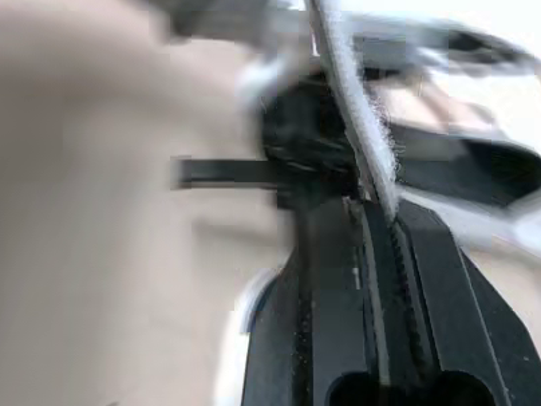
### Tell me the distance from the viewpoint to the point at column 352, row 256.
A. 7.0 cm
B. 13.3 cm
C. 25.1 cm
A.

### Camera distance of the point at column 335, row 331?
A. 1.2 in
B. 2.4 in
B.

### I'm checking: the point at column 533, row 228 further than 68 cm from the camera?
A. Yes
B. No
B.

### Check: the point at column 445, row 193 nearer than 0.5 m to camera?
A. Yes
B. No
A.

